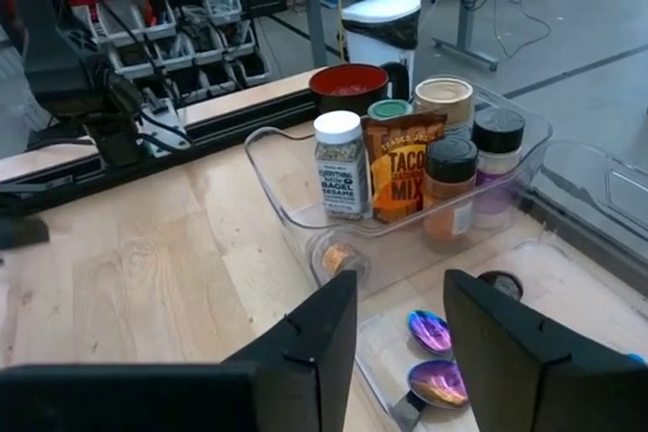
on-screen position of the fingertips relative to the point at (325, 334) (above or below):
above
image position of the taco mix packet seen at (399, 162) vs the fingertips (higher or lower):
higher
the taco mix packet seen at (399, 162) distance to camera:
0.36m
